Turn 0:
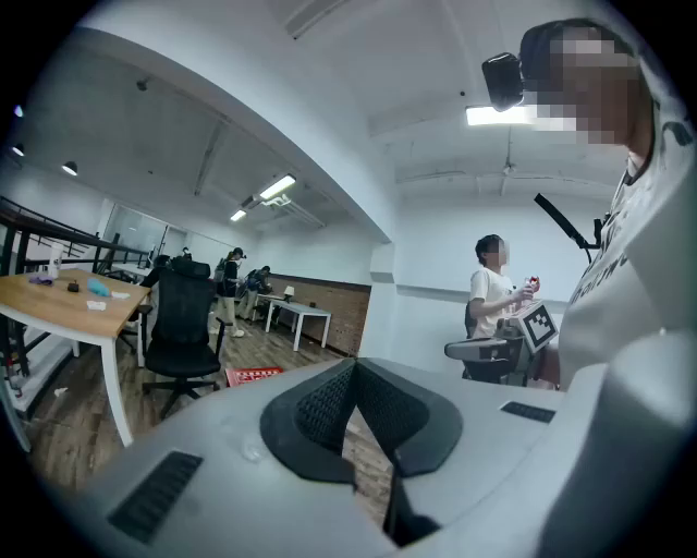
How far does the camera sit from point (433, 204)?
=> 251 centimeters
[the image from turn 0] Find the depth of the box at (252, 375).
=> 77 centimeters
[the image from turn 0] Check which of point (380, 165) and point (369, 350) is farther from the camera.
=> point (369, 350)
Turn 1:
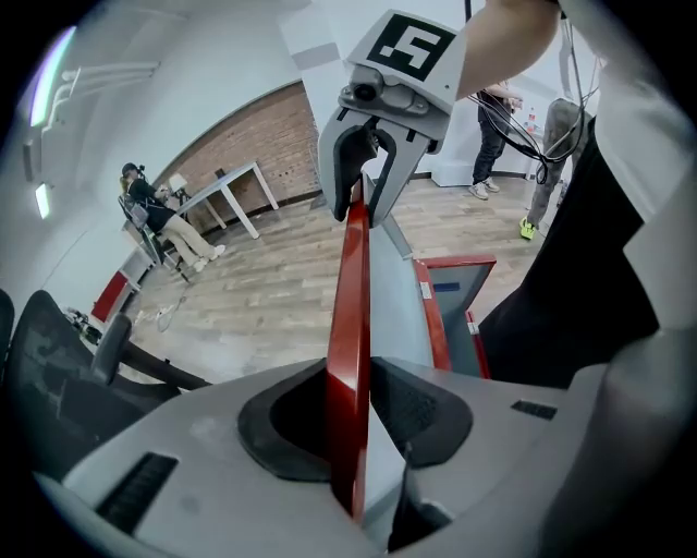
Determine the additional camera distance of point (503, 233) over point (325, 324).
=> 14 centimeters
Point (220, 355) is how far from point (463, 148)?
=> 317 centimeters
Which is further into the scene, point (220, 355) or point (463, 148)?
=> point (463, 148)
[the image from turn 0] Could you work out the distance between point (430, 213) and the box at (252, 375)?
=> 303 centimeters
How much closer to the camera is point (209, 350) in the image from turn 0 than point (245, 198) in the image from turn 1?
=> 107 centimeters
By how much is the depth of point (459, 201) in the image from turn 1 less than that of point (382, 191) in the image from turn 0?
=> 82 centimeters
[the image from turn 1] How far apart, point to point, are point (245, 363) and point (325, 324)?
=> 54 centimeters
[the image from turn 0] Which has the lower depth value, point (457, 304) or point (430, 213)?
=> point (457, 304)
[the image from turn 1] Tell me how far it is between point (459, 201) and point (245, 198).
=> 278 centimeters
